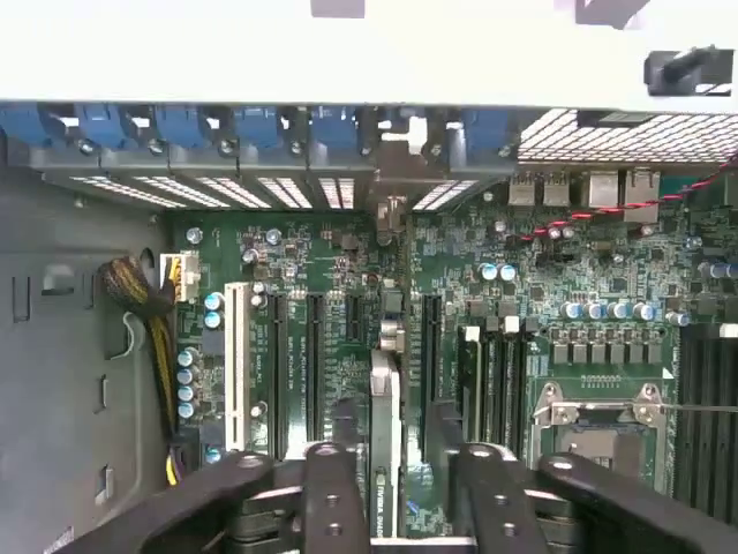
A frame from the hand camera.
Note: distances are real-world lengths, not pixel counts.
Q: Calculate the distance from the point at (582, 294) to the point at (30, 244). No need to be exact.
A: 0.25 m
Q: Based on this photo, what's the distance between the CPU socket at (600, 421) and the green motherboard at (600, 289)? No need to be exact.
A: 0.07 m
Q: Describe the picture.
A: Dark gripper fingers reach over the inside of an open computer case, where a graphics card stands in a green motherboard.
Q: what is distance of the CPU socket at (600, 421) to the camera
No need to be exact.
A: 0.25 m
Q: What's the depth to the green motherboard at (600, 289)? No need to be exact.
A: 0.25 m
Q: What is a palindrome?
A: A palindrome is a word or phrase that reads the same forwards and backwards.
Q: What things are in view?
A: A green circuit board with slots and a metal-framed socket, a graphics card, cables, a metal case and dark gripper fingers.
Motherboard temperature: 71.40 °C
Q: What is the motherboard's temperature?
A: 71.40 °C
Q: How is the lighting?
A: Bright, with the top edge washed out.
